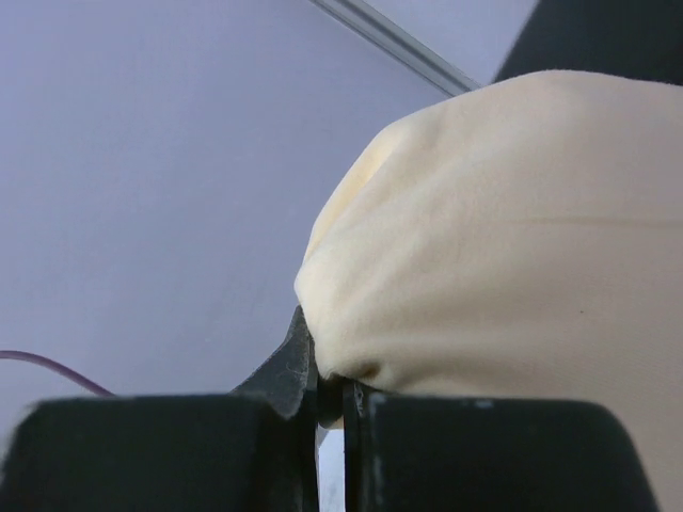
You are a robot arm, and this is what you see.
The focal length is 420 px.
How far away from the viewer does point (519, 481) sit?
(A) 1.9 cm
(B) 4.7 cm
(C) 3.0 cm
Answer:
C
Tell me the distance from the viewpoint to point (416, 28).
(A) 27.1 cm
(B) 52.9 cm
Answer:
B
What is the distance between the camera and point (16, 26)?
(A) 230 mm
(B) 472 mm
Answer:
B
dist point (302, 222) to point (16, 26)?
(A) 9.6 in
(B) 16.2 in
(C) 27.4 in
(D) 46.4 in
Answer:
B
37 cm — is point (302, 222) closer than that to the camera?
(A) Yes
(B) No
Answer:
B
